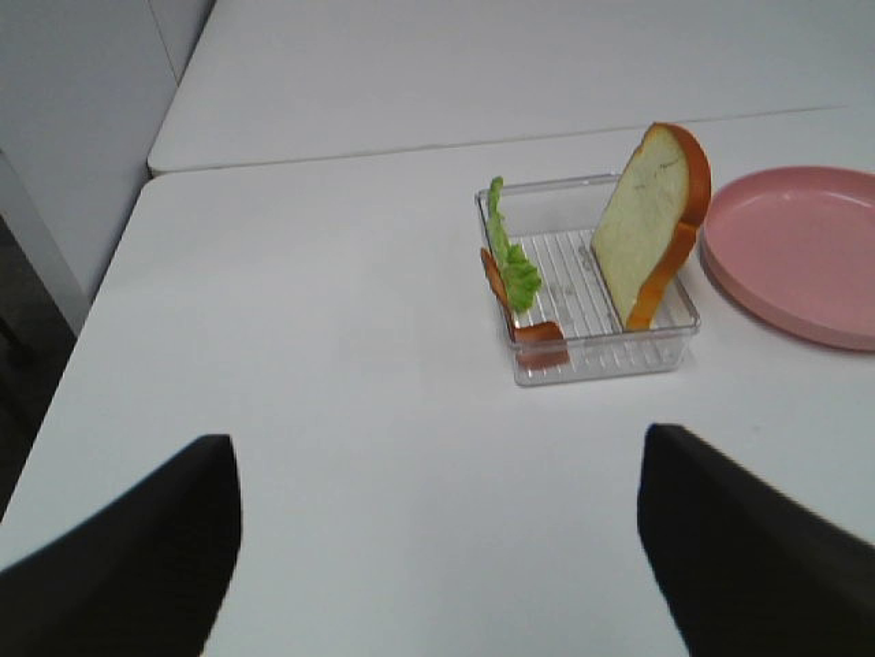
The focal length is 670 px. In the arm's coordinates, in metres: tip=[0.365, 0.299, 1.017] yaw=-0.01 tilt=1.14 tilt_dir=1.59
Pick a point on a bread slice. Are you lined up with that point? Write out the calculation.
Bread slice: at (658, 205)
Spot straight below the gripper: below the image
Error right in the image ~ 0.157 m
Error up in the image ~ 0.326 m
Image right, in the arm's axes = (cos(yaw), sin(yaw)) = (cos(-0.01), sin(-0.01)) = (1.000, -0.010)
Image up, in the arm's axes = (-sin(yaw), cos(yaw)) = (0.010, 1.000)
Move = error right * image right + error up * image up = 0.157 * (1.000, -0.010) + 0.326 * (0.010, 1.000) = (0.160, 0.324) m
New position = tip + move = (0.365, 0.299) + (0.160, 0.324) = (0.525, 0.623) m
Length of the move = sqrt(0.160**2 + 0.324**2) = 0.361 m
Lined up (within 0.02 m)? 0.361 >= 0.02, so no
